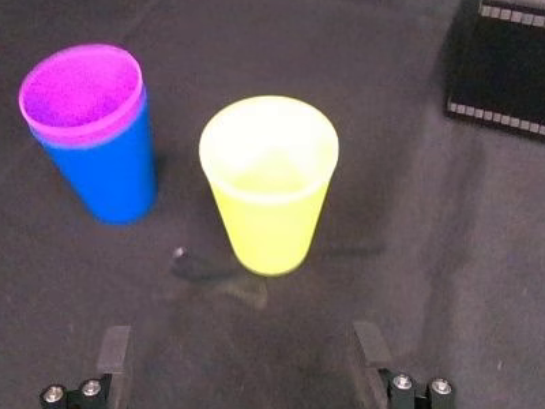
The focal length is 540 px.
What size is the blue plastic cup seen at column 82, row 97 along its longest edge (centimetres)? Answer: Approximately 10.2 cm.
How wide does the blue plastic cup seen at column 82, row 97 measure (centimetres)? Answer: Approximately 5.8 cm.
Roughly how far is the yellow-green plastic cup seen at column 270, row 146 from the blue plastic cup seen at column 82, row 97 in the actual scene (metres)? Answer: Approximately 0.113 m.
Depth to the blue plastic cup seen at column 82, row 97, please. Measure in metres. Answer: Approximately 0.311 m.
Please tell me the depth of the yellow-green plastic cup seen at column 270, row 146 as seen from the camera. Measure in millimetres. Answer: Approximately 283 mm.
